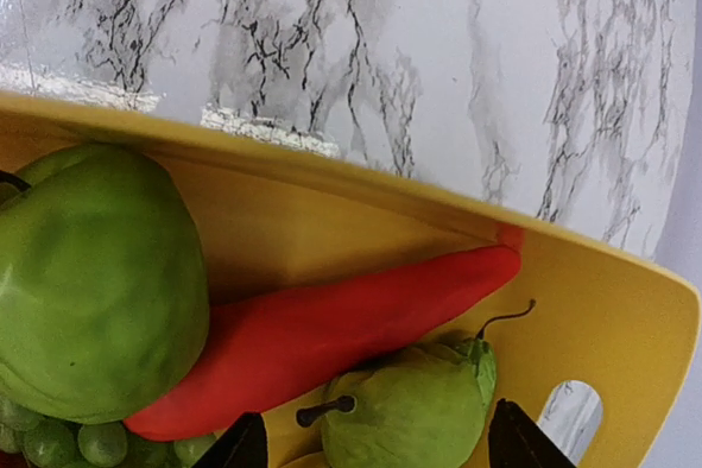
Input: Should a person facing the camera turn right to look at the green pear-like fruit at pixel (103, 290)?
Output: Yes.
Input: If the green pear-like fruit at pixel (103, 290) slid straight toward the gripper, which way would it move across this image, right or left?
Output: Right.
